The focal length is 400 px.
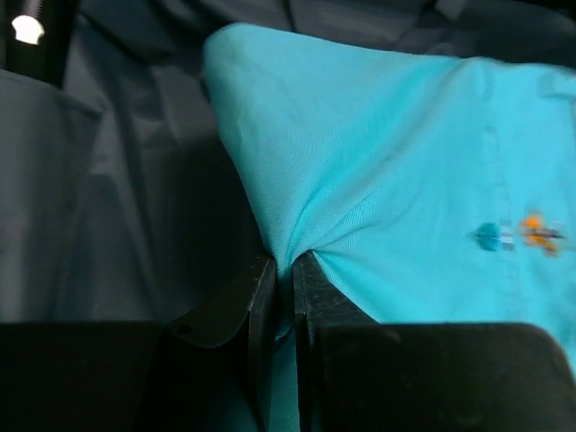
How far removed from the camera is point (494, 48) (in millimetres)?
333

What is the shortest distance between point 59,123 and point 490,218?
27.3 cm

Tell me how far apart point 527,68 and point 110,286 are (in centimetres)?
32.1

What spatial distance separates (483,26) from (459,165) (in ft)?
0.568

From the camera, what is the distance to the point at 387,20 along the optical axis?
0.316m

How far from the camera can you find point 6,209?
23.8 cm

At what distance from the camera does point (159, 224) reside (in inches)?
11.40

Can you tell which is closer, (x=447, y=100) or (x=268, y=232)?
(x=268, y=232)

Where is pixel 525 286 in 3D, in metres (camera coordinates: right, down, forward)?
(0.135, 0.040, 0.221)

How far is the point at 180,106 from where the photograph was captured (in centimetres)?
31.9

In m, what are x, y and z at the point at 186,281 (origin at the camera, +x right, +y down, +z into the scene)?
(-0.072, 0.046, 0.286)

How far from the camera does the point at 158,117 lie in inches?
12.45

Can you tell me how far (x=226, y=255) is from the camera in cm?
29.2

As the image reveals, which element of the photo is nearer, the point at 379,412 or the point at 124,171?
the point at 379,412

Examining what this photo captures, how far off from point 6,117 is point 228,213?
14.7cm

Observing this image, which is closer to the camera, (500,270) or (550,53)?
(500,270)

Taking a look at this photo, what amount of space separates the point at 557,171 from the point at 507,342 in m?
0.264

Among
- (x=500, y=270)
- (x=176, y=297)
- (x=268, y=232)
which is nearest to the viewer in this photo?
(x=268, y=232)

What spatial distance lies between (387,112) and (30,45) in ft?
0.731

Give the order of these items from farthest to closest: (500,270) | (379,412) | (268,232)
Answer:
(500,270)
(268,232)
(379,412)

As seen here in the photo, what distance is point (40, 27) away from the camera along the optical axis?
0.827 ft

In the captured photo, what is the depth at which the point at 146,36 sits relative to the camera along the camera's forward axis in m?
0.310

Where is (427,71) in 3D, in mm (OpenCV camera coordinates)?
(84, -87, 235)
